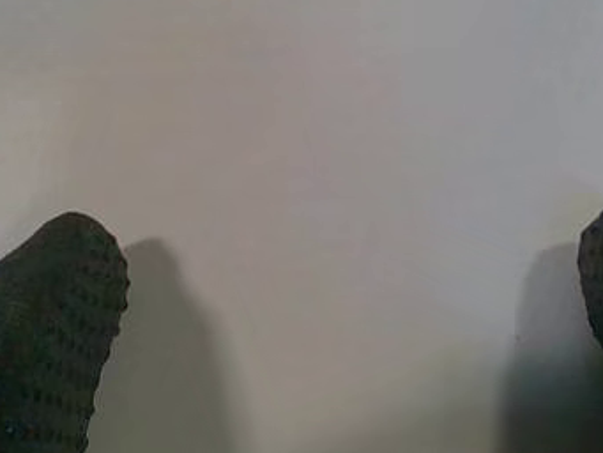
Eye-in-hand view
Between point 181,163 and point 444,430, which is at greater depth?

Point 181,163

From the camera, how far is point 251,344?

3.9 inches

Point 6,188 or point 52,285, farther from camera?

Point 6,188

What distance is point 243,317 from the camera at?

4.0 inches

Tell me if point 75,91 is beyond 10 inches from the camera. True or false?

False

What's the as-the-crow-flies distance from point 75,91 to point 243,317?

2.2 inches

I'm wondering how far point 251,344 is from point 181,163.

1.4 inches

How far is point 444,430 away from point 52,285?

2.0 inches

